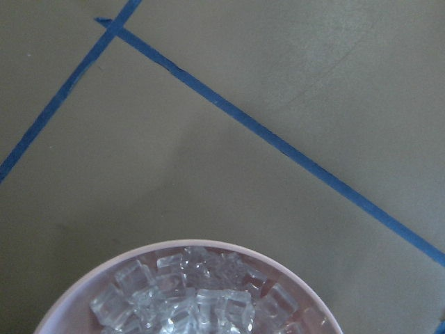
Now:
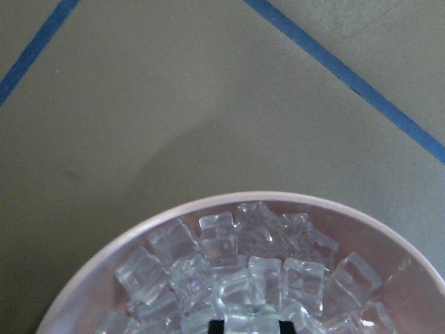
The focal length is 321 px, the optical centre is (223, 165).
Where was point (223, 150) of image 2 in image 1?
[181, 203]
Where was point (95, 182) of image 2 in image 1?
[79, 232]
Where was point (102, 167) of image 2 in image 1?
[85, 220]
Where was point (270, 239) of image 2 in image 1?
[208, 273]
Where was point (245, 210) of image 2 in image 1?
[189, 252]
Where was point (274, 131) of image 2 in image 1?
[220, 187]
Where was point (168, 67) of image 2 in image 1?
[136, 140]
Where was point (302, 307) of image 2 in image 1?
[234, 328]
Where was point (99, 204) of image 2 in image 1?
[82, 250]
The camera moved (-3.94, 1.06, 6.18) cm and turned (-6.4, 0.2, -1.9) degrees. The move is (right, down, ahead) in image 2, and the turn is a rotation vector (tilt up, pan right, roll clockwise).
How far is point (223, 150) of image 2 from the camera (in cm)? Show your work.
Match in image 1: (181, 203)
Lens distortion: small
Without the rotation = (181, 203) rotated by (6.4, -0.2, 1.9) degrees = (180, 166)
Parallax in x = 180 − 223 = -43 px
Pixels from centre = 180 − 223 = -43 px
Depth = (focal length × move right − pixels from centre × move ahead) / parallax = (321 × (-3.94) − (-43) × 6.18) / (-43) = (-1264.74 − (-265.74)) / (-43) = -999 / (-43) = 23.2 cm
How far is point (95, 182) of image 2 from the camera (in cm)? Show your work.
Match in image 1: (79, 232)
Lens distortion: small
Without the rotation = (79, 232) rotated by (6.4, -0.2, 1.9) degrees = (78, 191)
Parallax in x = 78 − 95 = -17 px
Pixels from centre = 78 − 223 = -145 px
Depth = (focal length × move right − pixels from centre × move ahead) / parallax = (321 × (-3.94) − (-145) × 6.18) / (-17) = (-1264.74 − (-896.1)) / (-17) = -368.64 / (-17) = 21.7 cm
